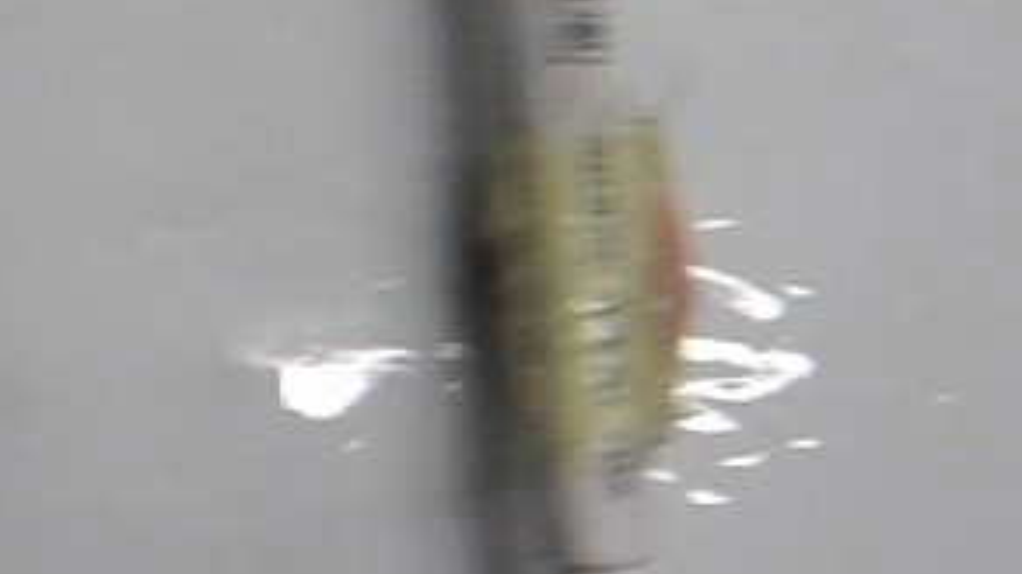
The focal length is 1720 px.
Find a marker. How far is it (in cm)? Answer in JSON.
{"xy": [579, 183], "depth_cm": 21.7}
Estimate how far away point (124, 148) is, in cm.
23.1
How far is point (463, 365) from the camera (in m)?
0.24
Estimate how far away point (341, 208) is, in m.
0.24
